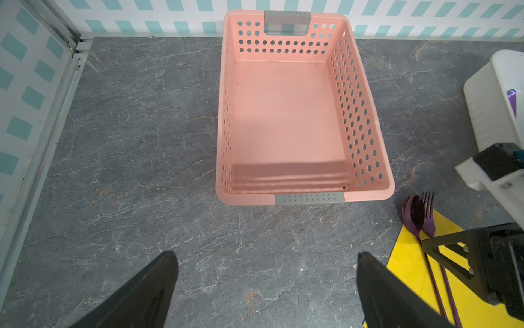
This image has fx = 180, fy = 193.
Would cropping away the right half of this picture keep the spoon at [413, 213] in view?
=> no
Compared with panning right, does panning the camera left carry more or less chance of the fork at [428, 196] blocking the middle of the view?
=> less
